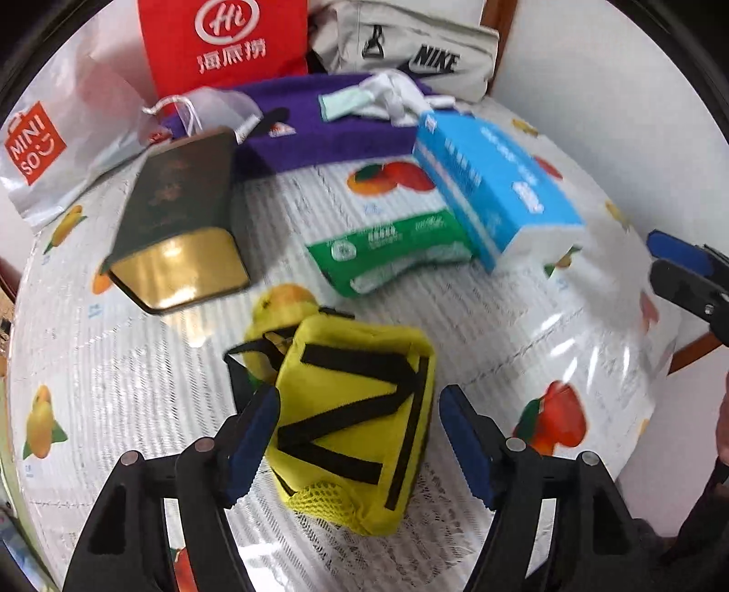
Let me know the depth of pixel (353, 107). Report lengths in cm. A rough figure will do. 25 cm or so.
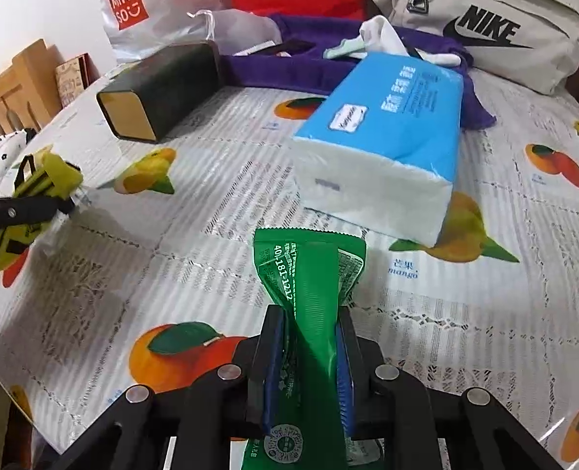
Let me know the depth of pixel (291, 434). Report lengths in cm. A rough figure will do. 8 cm or so.
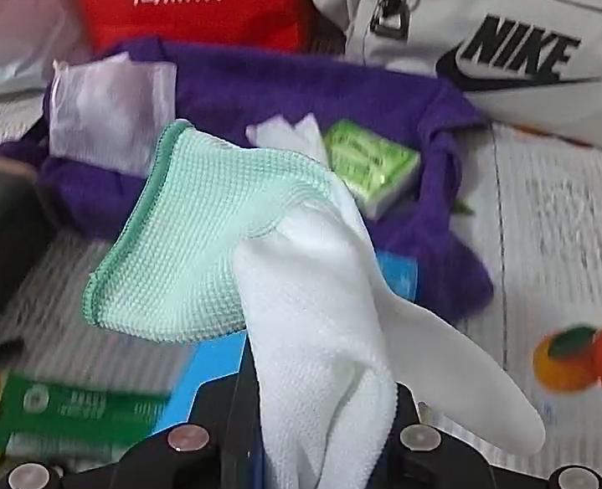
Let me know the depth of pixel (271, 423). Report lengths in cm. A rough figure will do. 9 cm or so.
